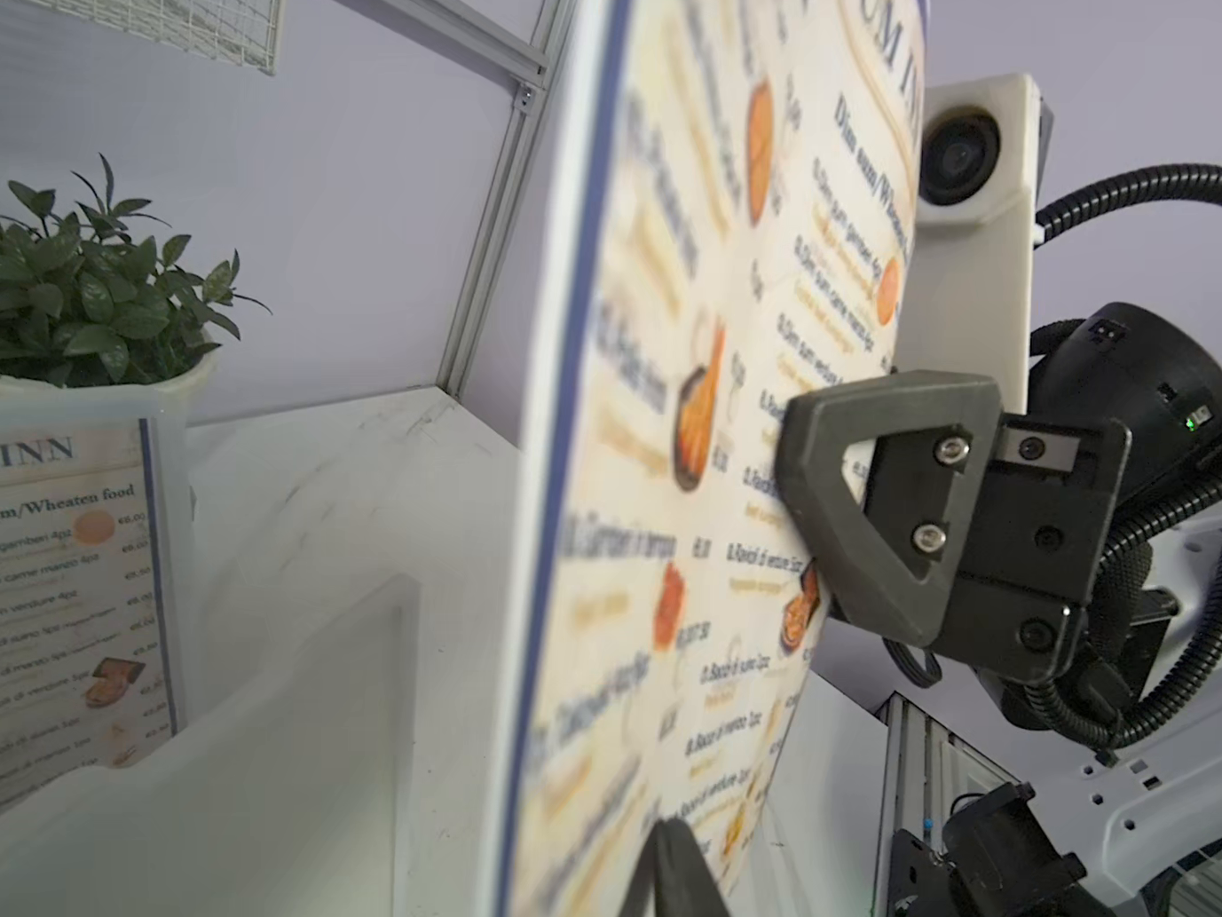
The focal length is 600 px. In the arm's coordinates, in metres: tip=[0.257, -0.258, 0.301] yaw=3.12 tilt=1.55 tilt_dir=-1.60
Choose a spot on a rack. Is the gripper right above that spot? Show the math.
Rack: pixel (242, 801)
Where the gripper would land: (620, 851)
Gap right in the image ≈ -0.077 m
Gap up in the image ≈ 0.059 m
Image right, in the arm's axes = (cos(yaw), sin(yaw)) = (cos(3.12), sin(3.12)) = (-1.000, 0.022)
Image up, in the arm's axes = (-sin(yaw), cos(yaw)) = (-0.022, -1.000)
Move = gap right * image right + gap up * image up = -0.077 * (-1.000, 0.022) + 0.059 * (-0.022, -1.000) = (0.076, -0.061) m
Target = tip + move = (0.257, -0.258) + (0.076, -0.061) = (0.333, -0.319) m
Length of the move = sqrt(0.076^2 + (-0.061)^2) = 0.097 m
Lined up (within 0.02 m)? 0.097 >= 0.02, so no
